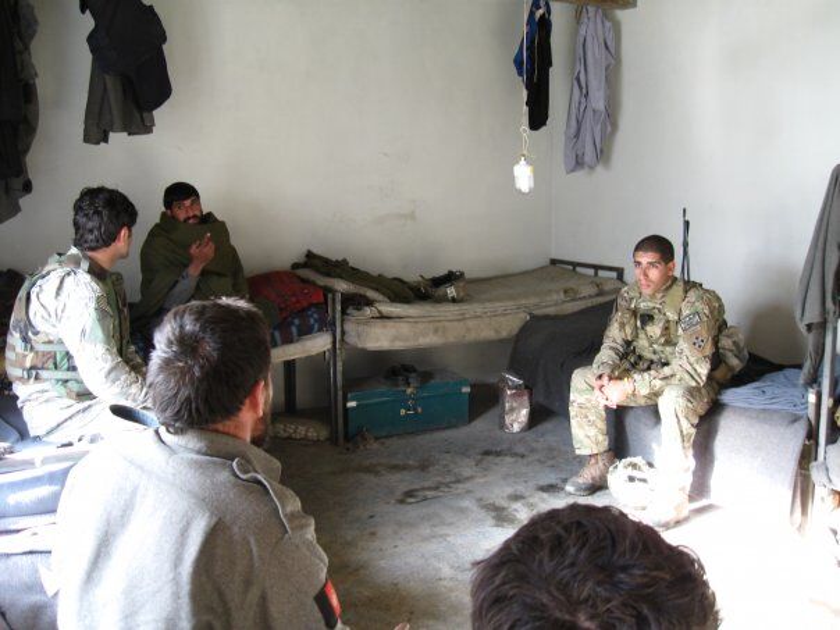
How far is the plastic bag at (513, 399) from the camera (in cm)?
471.5
